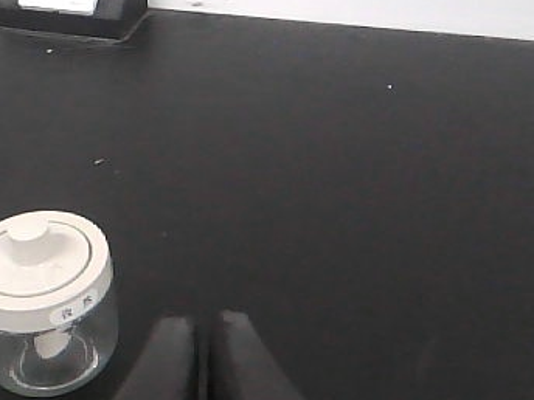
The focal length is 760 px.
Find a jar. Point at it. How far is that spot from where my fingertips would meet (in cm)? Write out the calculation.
Where the fingertips would meet: at (198, 371), depth ≈ 12.0 cm
Jar: at (38, 268), depth ≈ 40.1 cm
Ahead = object depth - fingertip depth = 40.1 - 12.0 = 28.1 cm
Right of the fingertips ≈ -8.4 cm
Down from the fingertips ≈ 1.6 cm
Straight-line distance = sqrt(ahead^2 + right^2 + down^2) = sqrt(28.1^2 + (-8.4)^2 + 1.6^2) = 29.4 cm
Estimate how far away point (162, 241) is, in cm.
54.5
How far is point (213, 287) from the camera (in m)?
0.505
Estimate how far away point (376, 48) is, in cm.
77.4
